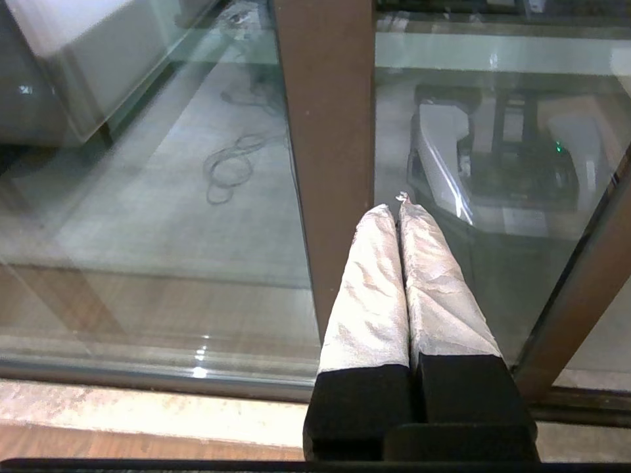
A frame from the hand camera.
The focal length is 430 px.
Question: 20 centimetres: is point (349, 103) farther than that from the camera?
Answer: yes

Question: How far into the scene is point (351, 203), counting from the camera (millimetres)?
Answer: 466

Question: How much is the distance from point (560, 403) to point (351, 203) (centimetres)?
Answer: 81.4

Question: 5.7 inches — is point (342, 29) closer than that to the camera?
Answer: no

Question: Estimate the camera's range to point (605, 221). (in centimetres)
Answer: 52.3

